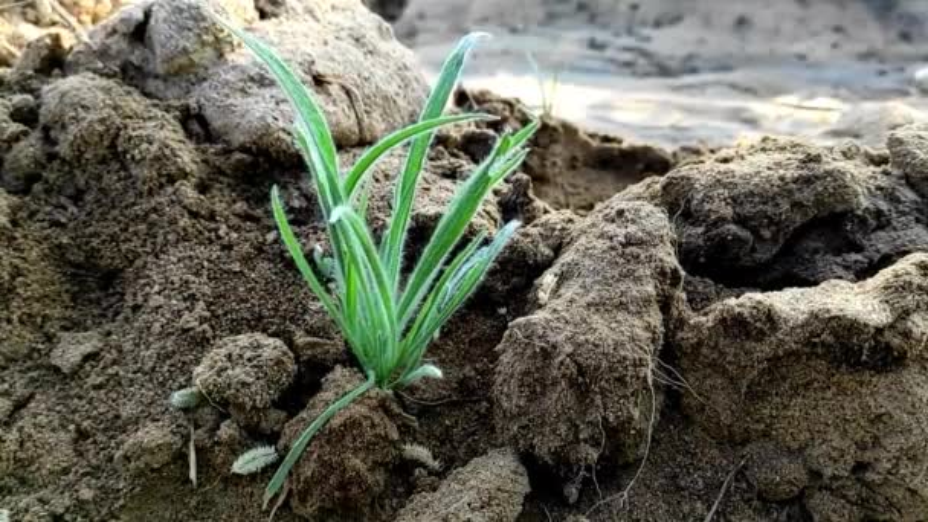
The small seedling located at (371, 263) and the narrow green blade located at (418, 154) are 33mm apart.
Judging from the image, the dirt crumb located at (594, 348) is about 59mm long.
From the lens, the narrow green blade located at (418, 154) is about 319mm away.
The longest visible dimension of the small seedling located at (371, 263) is 110mm.
